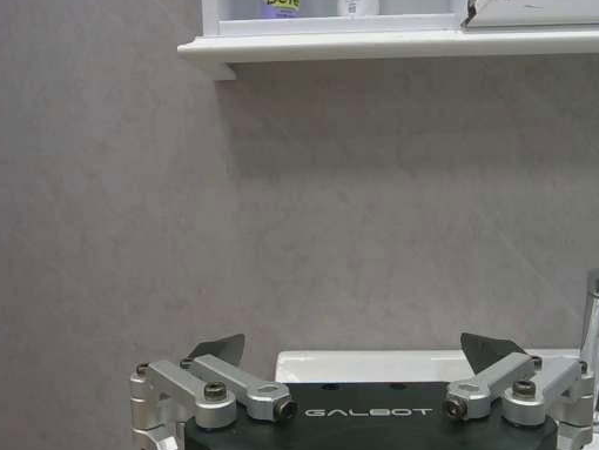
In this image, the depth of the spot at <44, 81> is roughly 63 centimeters.
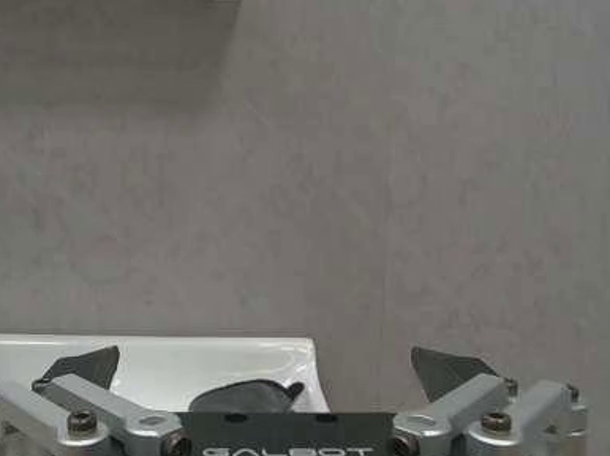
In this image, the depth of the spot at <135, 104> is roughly 63 centimeters.
